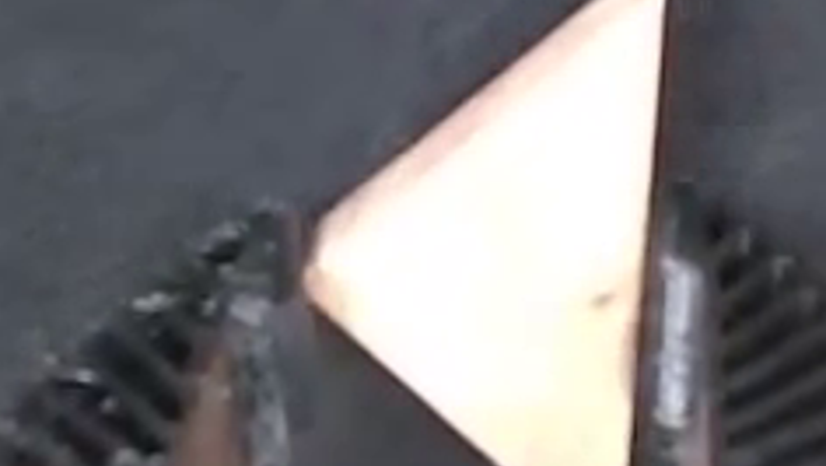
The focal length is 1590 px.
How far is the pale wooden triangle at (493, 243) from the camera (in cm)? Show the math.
True size ≈ 2.5 cm
Edges: (317, 228), (645, 256)
Size in the image = √((645 − 317)² + (256 − 228)²) = 329 px
Depth = focal length × true size / size in the image = 1590 × 2.5 / 329 = 12.1 cm
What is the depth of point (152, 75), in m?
0.120
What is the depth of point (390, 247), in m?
0.117
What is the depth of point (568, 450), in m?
0.120
